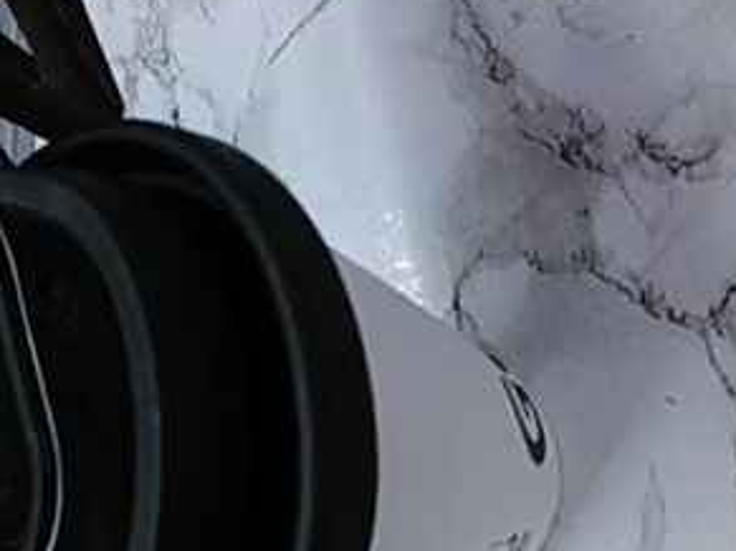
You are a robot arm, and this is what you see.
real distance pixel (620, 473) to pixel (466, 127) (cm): 9
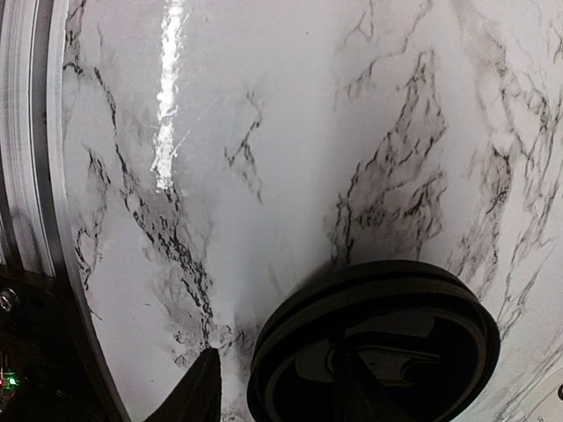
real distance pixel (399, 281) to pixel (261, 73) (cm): 7
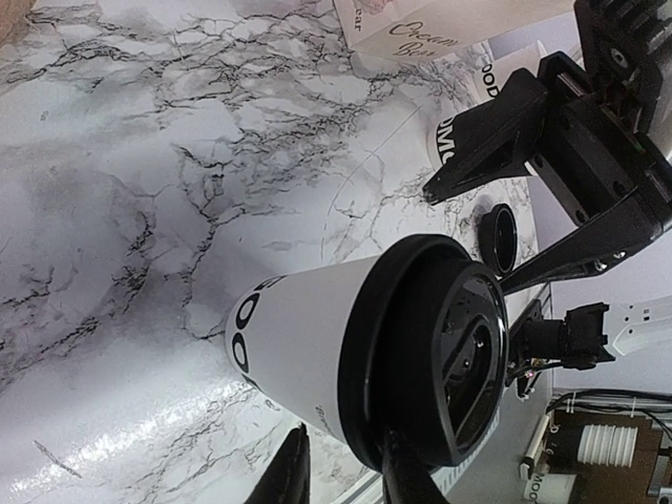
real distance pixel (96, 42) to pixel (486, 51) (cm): 60
